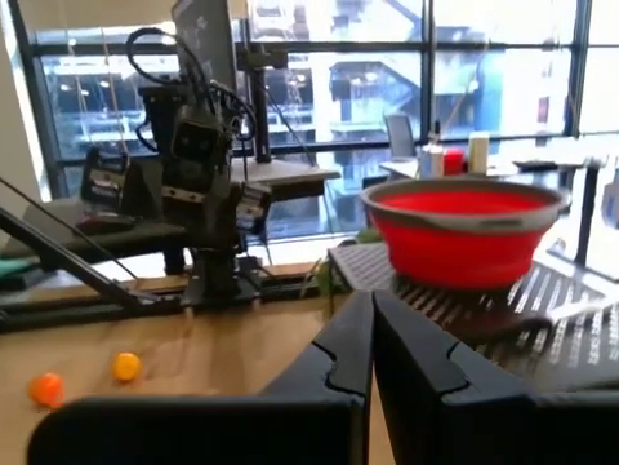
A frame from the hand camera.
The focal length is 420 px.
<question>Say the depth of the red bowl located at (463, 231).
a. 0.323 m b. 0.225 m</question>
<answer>a</answer>
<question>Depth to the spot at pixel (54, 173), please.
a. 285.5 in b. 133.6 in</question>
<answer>b</answer>
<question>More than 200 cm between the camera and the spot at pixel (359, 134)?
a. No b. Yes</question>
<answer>b</answer>
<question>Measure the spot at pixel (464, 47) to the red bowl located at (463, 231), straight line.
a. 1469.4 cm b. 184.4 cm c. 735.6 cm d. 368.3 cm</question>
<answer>d</answer>
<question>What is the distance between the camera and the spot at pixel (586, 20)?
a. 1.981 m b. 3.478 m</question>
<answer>b</answer>
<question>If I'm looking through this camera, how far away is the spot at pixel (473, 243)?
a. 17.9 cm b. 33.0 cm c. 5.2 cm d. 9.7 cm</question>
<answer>b</answer>
